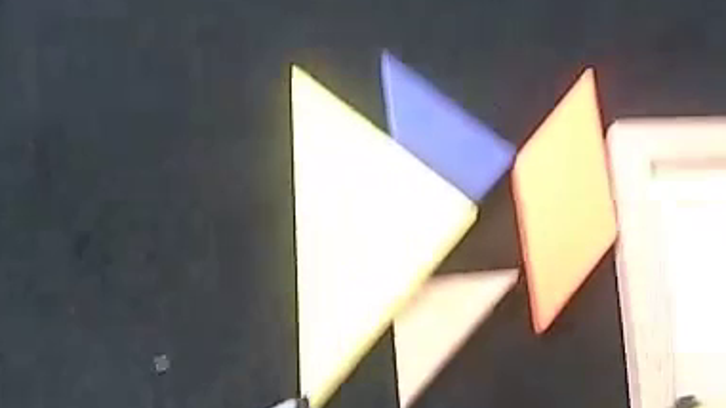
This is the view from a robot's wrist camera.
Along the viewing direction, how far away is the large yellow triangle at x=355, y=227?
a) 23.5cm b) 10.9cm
a
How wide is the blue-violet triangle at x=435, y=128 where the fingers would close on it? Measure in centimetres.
1.9cm
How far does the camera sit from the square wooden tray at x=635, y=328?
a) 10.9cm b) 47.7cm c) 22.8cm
c
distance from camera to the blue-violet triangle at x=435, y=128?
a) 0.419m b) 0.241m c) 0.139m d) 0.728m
b
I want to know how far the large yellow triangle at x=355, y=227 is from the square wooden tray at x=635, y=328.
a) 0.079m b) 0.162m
a
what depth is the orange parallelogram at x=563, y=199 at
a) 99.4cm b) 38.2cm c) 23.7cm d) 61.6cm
c
